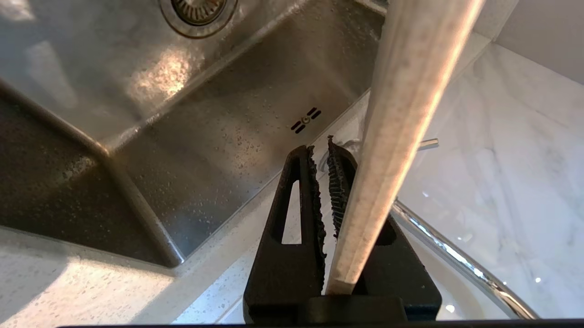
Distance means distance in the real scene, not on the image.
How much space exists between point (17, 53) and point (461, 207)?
56.9 centimetres

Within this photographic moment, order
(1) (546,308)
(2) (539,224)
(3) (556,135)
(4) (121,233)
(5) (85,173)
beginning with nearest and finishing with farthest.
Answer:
1. (4) (121,233)
2. (5) (85,173)
3. (1) (546,308)
4. (2) (539,224)
5. (3) (556,135)

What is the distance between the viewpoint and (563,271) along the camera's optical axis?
0.39 meters

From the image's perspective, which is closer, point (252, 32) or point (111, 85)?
point (111, 85)

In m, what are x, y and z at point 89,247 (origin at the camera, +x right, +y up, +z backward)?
(-0.155, -0.065, -0.224)

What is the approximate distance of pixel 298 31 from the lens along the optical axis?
483mm

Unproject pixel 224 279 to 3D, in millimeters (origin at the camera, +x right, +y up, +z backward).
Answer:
(-95, -165, -415)

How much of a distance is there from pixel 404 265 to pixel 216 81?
430mm

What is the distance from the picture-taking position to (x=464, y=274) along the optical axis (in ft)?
1.16

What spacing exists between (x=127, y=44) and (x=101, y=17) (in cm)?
4.0

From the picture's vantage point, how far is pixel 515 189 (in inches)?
17.32

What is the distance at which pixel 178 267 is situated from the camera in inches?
13.34

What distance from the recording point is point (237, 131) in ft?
1.37

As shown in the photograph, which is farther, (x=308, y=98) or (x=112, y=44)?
(x=308, y=98)

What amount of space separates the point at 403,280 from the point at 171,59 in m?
0.42

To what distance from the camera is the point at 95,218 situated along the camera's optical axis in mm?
269

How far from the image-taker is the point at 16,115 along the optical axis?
0.28 metres
